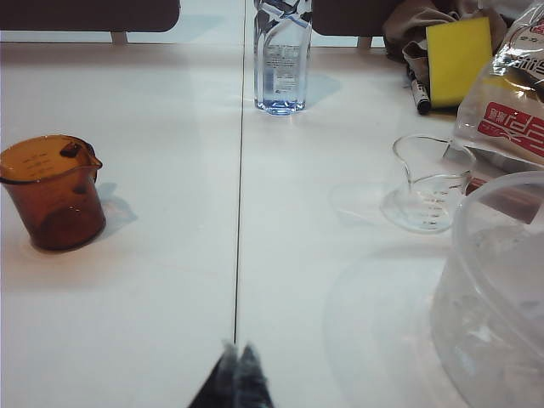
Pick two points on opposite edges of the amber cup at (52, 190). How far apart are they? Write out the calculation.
Physical size ≈ 8.2 cm
Endpoints: (48, 135), (57, 252)
Size in the image = √((57 − 48)² + (252 − 135)²) = 117 px
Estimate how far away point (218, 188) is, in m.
0.334
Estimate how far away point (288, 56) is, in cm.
41.0
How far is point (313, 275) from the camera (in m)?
0.260
